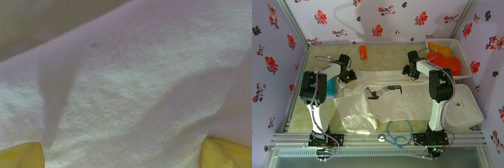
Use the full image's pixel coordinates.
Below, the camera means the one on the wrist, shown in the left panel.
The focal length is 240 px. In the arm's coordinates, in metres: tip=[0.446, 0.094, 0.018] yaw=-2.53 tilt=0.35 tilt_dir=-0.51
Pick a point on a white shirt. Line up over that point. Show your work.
White shirt: pixel (166, 87)
Where the gripper would land: (124, 145)
Error right in the picture ≈ 0.017 m
Error up in the picture ≈ 0.025 m
Picture right, in the arm's axes = (cos(yaw), sin(yaw)) = (cos(-2.53), sin(-2.53)) = (-0.819, -0.574)
Picture up, in the arm's axes = (-sin(yaw), cos(yaw)) = (0.574, -0.819)
Move = error right × picture right + error up × picture up = 0.017 × (-0.819, -0.574) + 0.025 × (0.574, -0.819) = (0.000, -0.030) m
Goal = tip + move = (0.446, 0.094) + (0.000, -0.030) = (0.446, 0.064) m
Length of the move = √(0.000² + (-0.030)²) = 0.030 m
Already lined up (within 0.02 m)? 0.030 ≥ 0.02, so no
